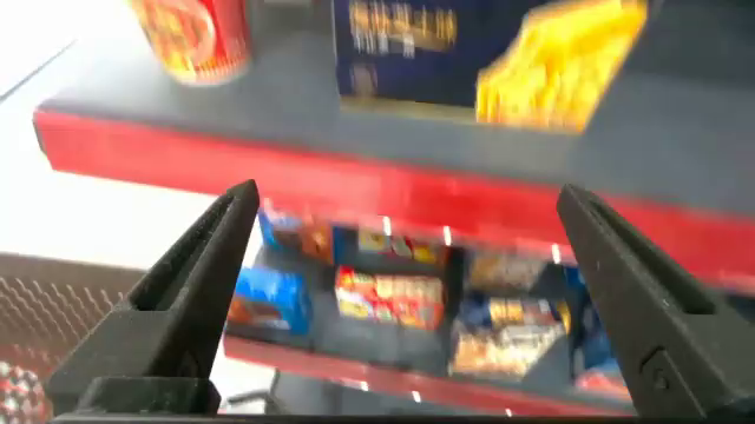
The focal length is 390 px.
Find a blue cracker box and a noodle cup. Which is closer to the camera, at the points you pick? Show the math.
Blue cracker box: pixel (473, 53), depth ≈ 21.8 cm
Noodle cup: pixel (194, 34), depth ≈ 24.0 cm
Depths: 21.8 < 24.0
Answer: blue cracker box
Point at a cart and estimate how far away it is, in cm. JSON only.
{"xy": [28, 342], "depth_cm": 27.9}
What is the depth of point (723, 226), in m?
0.213
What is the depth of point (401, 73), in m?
0.234
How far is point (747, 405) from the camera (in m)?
0.063
